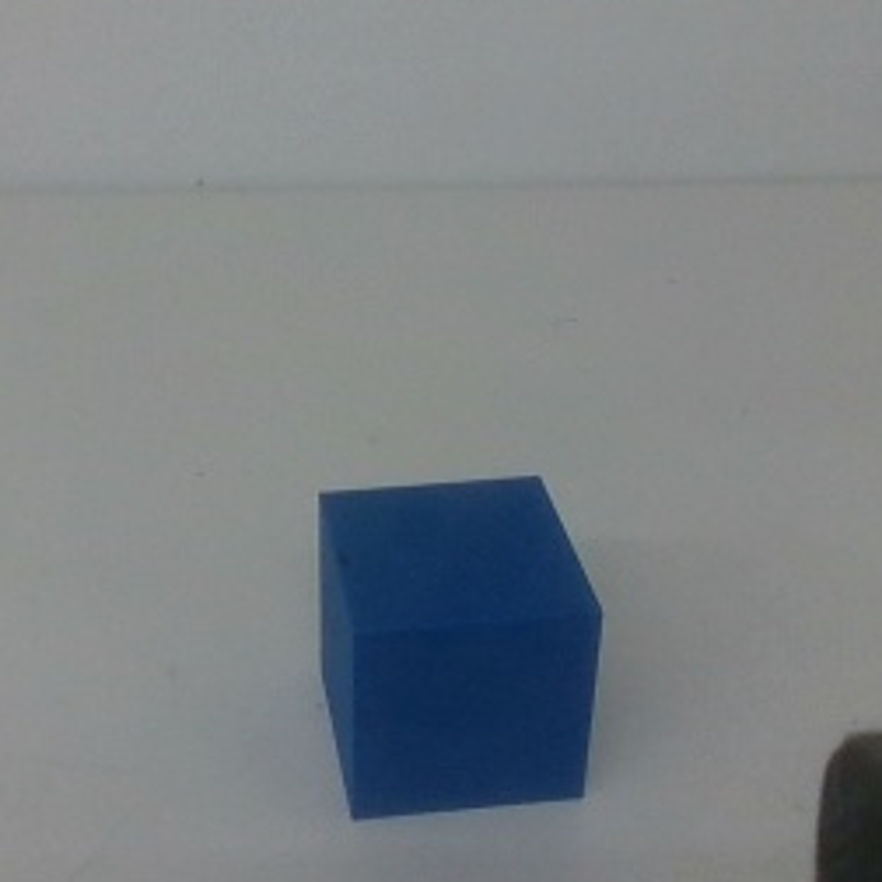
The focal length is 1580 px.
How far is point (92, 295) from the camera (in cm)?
56.5
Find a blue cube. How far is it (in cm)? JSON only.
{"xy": [456, 593], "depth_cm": 31.7}
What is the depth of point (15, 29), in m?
0.608
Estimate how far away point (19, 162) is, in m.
0.636
